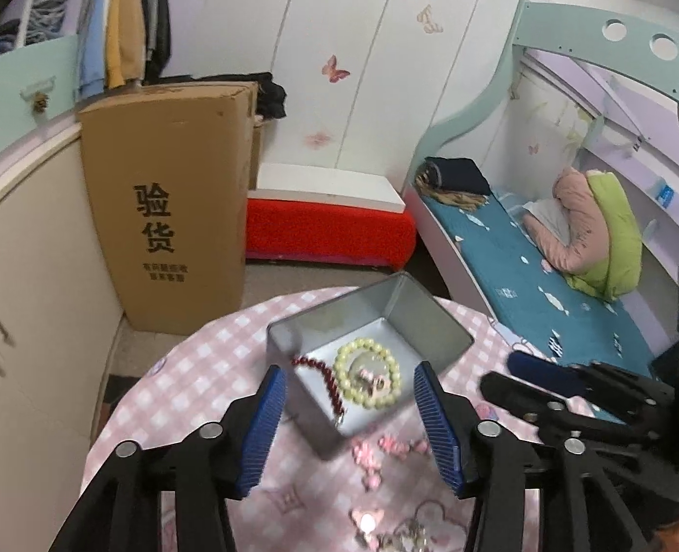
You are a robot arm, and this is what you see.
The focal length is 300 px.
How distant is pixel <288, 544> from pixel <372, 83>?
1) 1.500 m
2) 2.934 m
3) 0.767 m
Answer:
1) 1.500 m
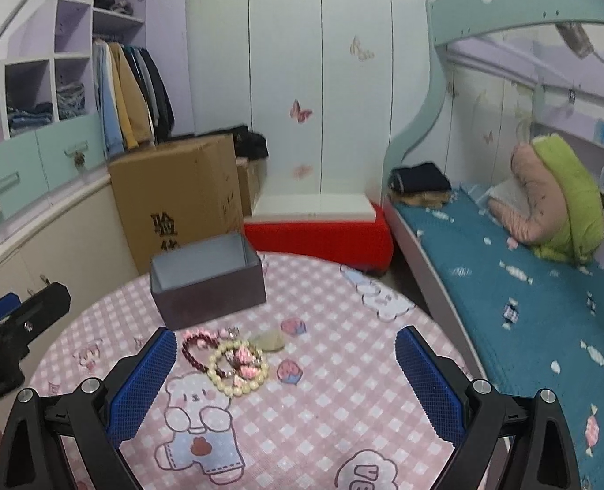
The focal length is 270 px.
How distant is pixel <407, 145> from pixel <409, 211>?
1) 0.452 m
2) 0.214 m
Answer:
1) 0.452 m
